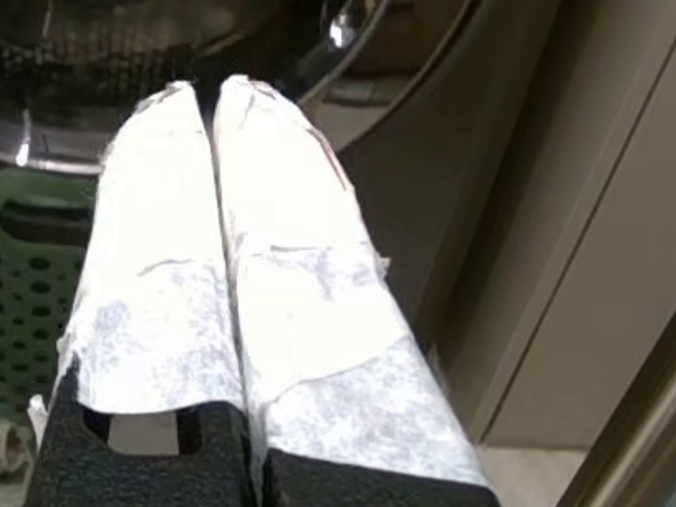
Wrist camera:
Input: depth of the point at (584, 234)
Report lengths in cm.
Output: 90.8 centimetres.
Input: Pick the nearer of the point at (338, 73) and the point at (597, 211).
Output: The point at (338, 73).
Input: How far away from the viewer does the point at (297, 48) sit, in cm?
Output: 75.9 centimetres.
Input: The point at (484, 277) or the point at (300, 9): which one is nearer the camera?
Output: The point at (300, 9).
